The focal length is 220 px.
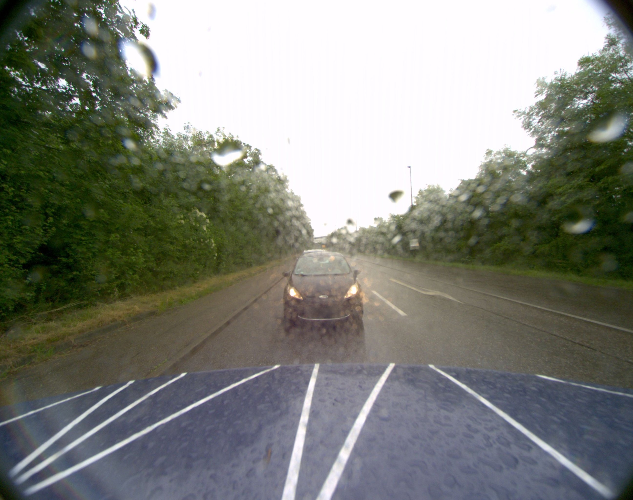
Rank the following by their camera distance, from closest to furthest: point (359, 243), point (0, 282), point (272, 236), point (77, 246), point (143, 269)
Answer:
point (0, 282) → point (77, 246) → point (143, 269) → point (272, 236) → point (359, 243)

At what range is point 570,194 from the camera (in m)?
9.41

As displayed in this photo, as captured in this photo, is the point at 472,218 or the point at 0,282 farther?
the point at 472,218

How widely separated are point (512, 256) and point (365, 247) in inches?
1376

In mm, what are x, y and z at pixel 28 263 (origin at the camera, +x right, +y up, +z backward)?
(-6016, -219, -4619)

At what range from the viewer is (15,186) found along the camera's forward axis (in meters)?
3.85

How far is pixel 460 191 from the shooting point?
20.3 meters

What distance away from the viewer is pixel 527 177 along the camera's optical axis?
12164mm

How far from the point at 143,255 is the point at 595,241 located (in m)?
16.0

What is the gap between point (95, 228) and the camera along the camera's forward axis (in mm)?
5636

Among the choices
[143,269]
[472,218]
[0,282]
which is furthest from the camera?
[472,218]

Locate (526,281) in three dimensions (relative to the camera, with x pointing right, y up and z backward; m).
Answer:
(8.89, -1.22, -9.44)

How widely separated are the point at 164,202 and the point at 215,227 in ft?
13.0

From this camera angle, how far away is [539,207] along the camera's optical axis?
1195 centimetres

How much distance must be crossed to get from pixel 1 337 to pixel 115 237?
2943 millimetres

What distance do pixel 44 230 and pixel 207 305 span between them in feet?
13.0

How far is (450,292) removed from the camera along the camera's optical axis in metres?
7.79

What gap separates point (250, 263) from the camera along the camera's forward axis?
17032mm

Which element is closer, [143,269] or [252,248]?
[143,269]

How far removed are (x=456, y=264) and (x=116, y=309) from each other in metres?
18.9

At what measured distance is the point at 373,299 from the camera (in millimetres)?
7078

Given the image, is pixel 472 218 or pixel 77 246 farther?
pixel 472 218

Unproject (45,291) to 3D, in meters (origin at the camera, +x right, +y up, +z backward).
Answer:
(-6.33, -0.90, -5.17)
